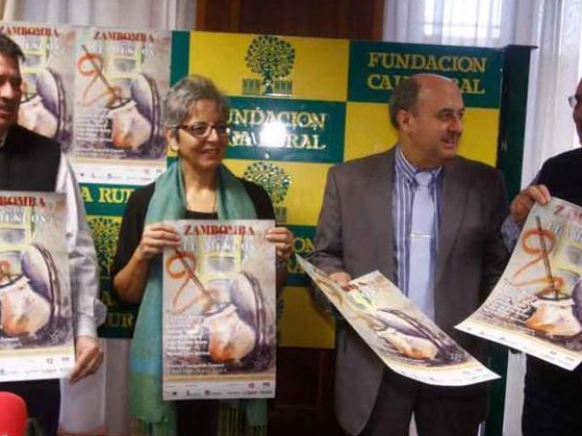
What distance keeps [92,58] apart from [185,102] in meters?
0.60

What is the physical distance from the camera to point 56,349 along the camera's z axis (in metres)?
2.05

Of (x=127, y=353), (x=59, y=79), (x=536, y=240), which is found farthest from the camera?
(x=127, y=353)

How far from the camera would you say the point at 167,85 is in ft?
8.69

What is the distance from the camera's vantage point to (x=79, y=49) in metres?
2.61

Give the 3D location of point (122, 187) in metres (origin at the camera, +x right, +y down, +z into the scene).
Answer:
(-0.55, -0.10, 2.68)

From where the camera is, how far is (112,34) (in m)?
2.62

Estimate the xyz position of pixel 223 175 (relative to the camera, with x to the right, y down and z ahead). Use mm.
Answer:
(-189, -119, 2284)

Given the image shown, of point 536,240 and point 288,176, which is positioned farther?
point 288,176

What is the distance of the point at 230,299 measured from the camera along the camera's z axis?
7.36 ft

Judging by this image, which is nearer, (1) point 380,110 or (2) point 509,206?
(2) point 509,206

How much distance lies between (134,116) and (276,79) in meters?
0.47

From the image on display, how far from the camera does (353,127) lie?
2691 mm

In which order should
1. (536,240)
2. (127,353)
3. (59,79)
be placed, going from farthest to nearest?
1. (127,353)
2. (59,79)
3. (536,240)

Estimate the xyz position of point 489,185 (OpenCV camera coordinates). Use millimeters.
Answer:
(517, -84, 2124)

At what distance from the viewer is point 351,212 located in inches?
81.7

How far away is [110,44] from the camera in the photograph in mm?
2615

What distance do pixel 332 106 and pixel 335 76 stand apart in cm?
10

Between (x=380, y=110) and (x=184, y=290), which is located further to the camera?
(x=380, y=110)

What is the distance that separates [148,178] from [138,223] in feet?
1.42

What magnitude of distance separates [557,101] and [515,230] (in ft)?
5.07

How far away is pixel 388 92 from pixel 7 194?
127 centimetres

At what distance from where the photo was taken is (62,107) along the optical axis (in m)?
2.61
